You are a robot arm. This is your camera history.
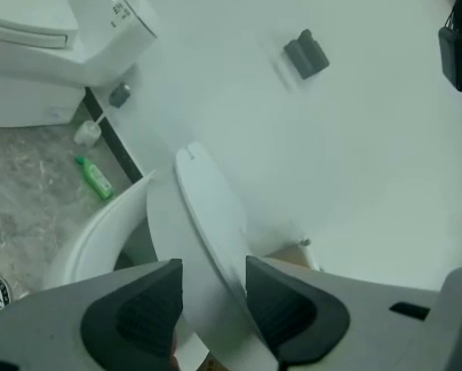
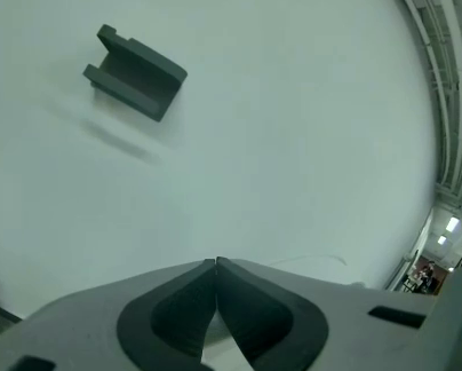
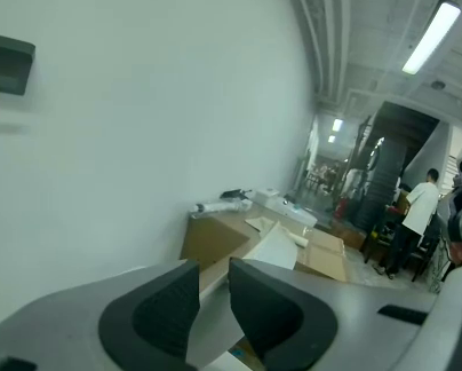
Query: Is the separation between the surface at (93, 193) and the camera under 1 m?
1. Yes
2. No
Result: 1.
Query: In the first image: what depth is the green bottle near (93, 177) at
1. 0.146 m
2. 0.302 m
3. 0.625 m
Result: 3.
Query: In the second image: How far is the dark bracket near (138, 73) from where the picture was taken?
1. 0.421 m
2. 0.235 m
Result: 2.
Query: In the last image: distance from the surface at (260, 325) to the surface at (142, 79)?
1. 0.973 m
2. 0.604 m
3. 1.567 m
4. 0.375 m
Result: 2.
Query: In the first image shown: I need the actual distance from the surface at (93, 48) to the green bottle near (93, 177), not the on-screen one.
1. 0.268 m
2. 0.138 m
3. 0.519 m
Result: 3.
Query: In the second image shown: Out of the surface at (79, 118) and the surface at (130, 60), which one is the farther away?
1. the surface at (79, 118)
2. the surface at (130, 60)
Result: 1.
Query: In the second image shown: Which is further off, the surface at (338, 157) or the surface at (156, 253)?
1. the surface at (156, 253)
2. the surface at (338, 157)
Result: 2.
